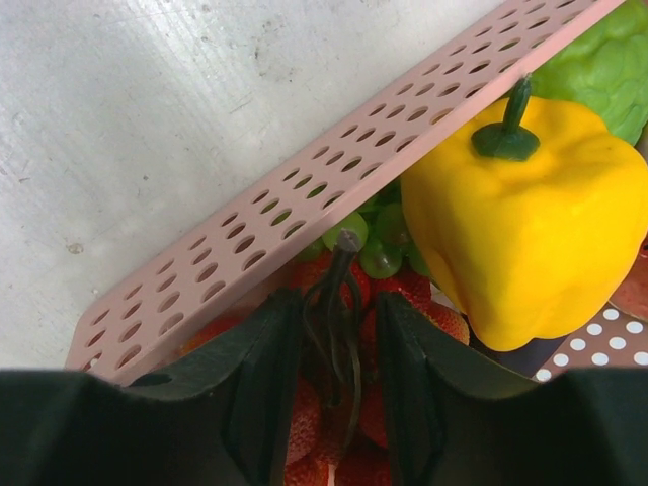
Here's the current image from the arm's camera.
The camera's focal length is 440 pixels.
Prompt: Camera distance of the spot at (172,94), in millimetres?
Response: It's 171 millimetres away.

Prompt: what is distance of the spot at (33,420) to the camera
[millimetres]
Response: 32 millimetres, roughly.

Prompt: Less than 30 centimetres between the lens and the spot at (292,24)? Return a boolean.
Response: True

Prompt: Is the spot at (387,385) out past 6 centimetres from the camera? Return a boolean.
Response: True

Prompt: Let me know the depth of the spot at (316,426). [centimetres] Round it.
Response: I'd say 16 centimetres.

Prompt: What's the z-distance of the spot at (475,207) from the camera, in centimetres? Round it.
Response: Maybe 13 centimetres.

